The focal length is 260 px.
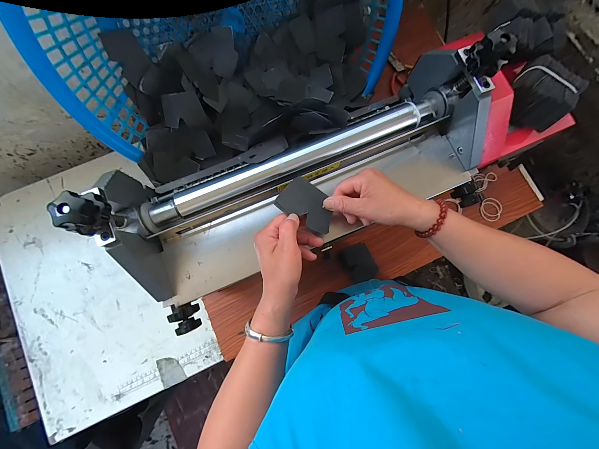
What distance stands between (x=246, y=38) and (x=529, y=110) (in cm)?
50.2

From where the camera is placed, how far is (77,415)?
0.516 meters

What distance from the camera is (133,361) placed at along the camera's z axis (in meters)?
0.534

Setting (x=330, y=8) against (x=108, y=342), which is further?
(x=108, y=342)

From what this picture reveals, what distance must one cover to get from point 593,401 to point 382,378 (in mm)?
113

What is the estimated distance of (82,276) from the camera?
1.845 ft

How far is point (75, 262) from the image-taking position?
566 millimetres

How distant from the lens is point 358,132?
14.97 inches

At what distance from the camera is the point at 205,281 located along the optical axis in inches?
15.00

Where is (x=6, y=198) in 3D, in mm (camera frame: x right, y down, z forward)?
(-669, -59, 584)

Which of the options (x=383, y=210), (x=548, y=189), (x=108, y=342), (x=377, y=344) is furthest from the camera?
(x=548, y=189)

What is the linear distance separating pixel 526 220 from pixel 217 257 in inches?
47.46

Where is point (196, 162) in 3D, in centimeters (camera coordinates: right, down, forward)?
(-20.8, -12.6, 51.8)

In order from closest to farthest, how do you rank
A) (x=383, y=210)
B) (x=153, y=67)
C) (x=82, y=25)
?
(x=383, y=210) < (x=82, y=25) < (x=153, y=67)

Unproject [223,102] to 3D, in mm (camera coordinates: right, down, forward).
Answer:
(-147, -237, 494)

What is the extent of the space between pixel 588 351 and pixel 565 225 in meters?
1.123

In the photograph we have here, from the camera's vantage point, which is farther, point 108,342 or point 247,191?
point 108,342

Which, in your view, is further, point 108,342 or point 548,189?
point 548,189

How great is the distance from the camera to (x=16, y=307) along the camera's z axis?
546mm

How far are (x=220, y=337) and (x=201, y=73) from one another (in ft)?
1.726

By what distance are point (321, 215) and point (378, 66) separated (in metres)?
0.351

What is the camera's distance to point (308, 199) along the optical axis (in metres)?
0.345

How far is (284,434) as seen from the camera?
17.7 centimetres
